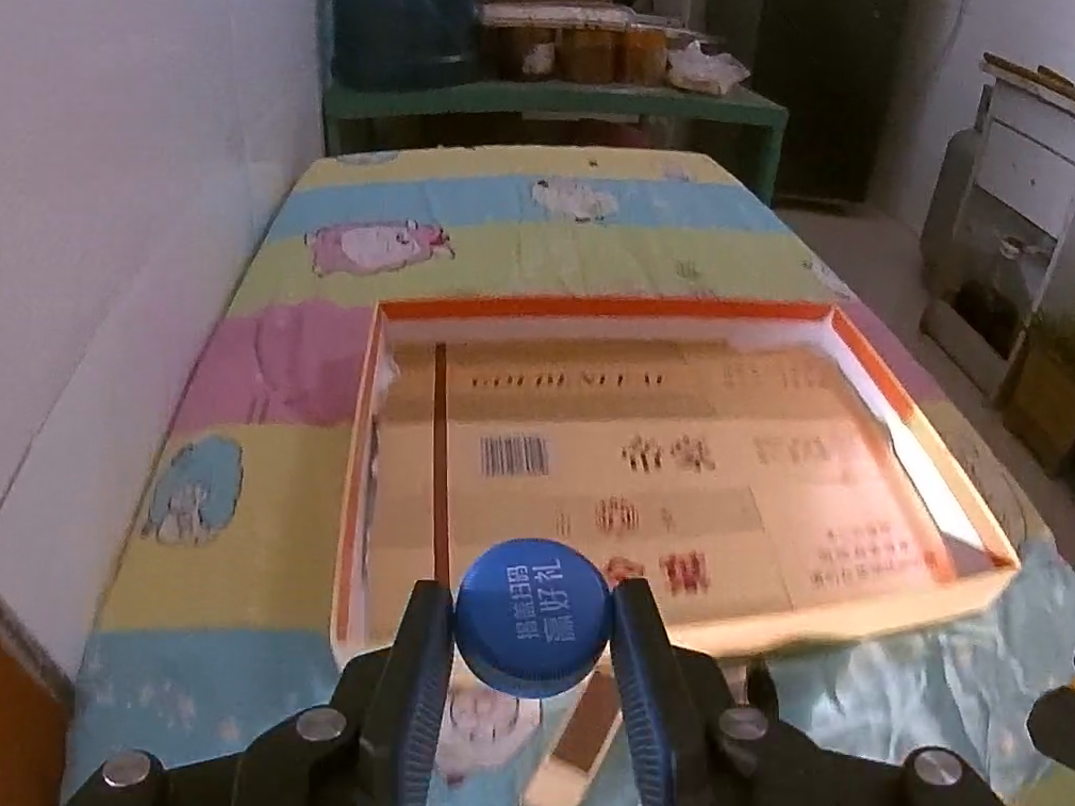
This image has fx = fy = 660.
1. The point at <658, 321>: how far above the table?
It's 0.7 in up.
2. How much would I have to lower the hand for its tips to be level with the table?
The drop is 4.4 in.
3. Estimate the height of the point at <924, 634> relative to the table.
Its height is 0.0 in.
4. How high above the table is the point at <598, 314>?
Its height is 0.8 in.
